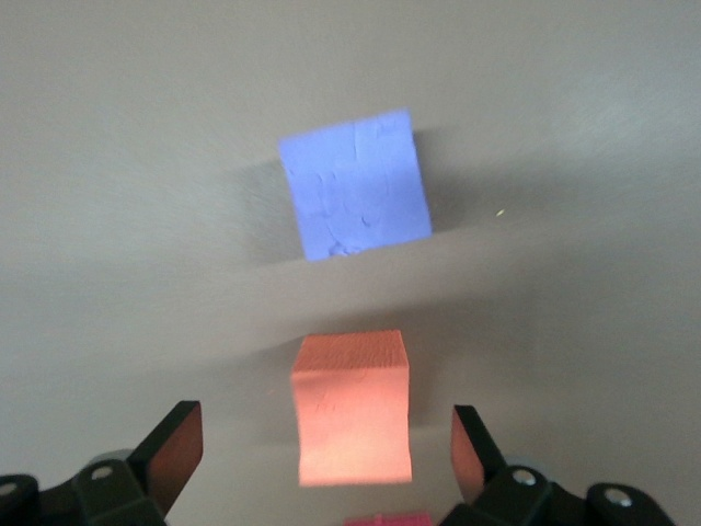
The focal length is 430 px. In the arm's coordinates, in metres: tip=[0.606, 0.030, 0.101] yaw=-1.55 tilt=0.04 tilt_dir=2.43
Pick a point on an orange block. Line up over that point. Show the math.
Orange block: pixel (348, 377)
Going straight down, the gripper lands at: (334, 386)
Offset right in the image ≈ 0.007 m
Offset up in the image ≈ 0.004 m
Image right, in the arm's axes = (cos(yaw), sin(yaw)) = (cos(-1.55), sin(-1.55)) = (0.021, -1.000)
Image up, in the arm's axes = (-sin(yaw), cos(yaw)) = (1.000, 0.021)
Move = offset right × image right + offset up × image up = 0.007 × (0.021, -1.000) + 0.004 × (1.000, 0.021) = (0.004, -0.007) m
Goal = tip + move = (0.606, 0.030) + (0.004, -0.007) = (0.610, 0.023) m
Distance to move = √(0.004² + (-0.007)²) = 0.008 m
Already lined up (within 0.02 m)? 0.008 < 0.02, so yes
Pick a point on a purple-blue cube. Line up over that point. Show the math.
Purple-blue cube: pixel (354, 175)
Going straight down, the gripper lands at: (334, 386)
Offset right in the image ≈ 0.011 m
Offset up in the image ≈ 0.100 m
Image right, in the arm's axes = (cos(yaw), sin(yaw)) = (cos(-1.55), sin(-1.55)) = (0.021, -1.000)
Image up, in the arm's axes = (-sin(yaw), cos(yaw)) = (1.000, 0.021)
Move = offset right × image right + offset up × image up = 0.011 × (0.021, -1.000) + 0.100 × (1.000, 0.021) = (0.100, -0.009) m
Goal = tip + move = (0.606, 0.030) + (0.100, -0.009) = (0.706, 0.021) m
Distance to move = √(0.100² + (-0.009)²) = 0.100 m
Already lined up (within 0.02 m)? 0.100 ≥ 0.02, so no
